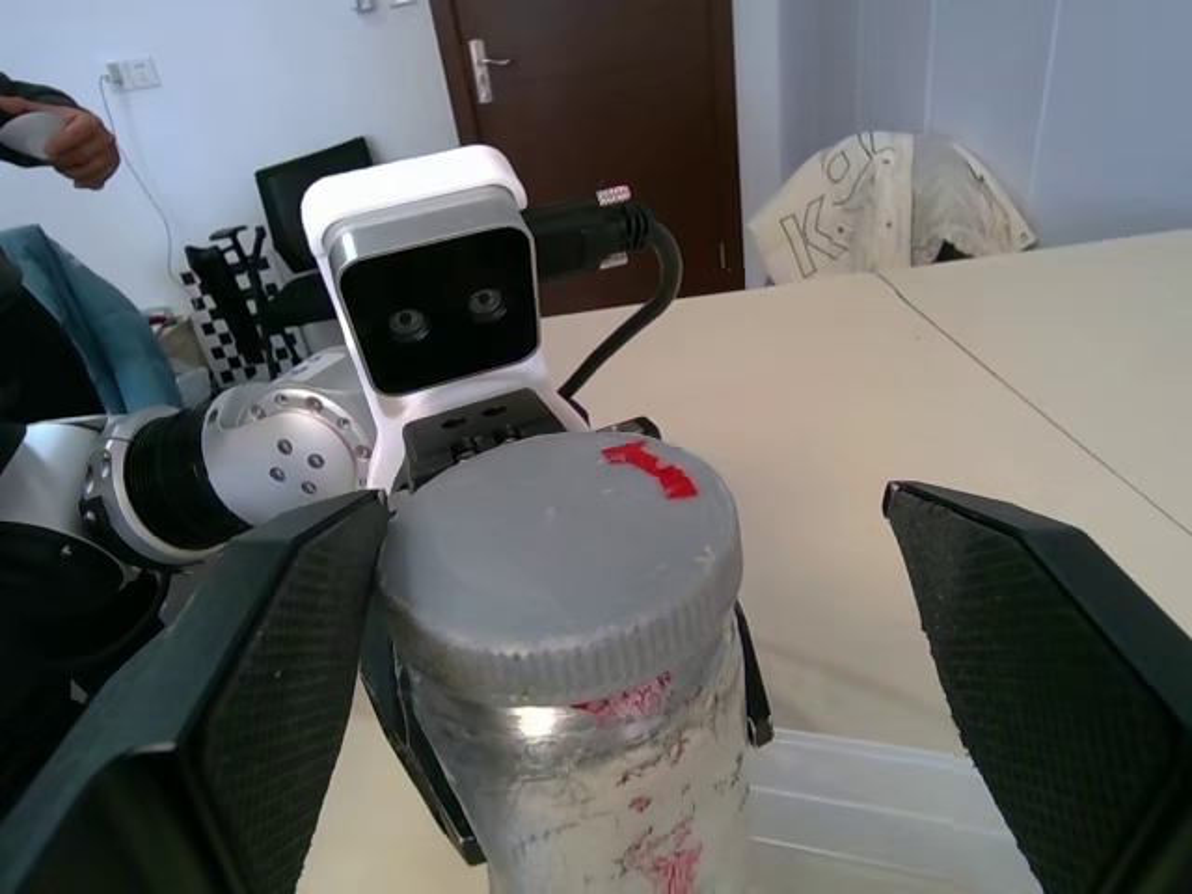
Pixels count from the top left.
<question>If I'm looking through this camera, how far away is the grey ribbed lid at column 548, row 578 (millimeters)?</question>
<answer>Estimated at 86 millimeters.</answer>
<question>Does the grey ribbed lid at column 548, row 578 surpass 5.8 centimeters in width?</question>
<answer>no</answer>
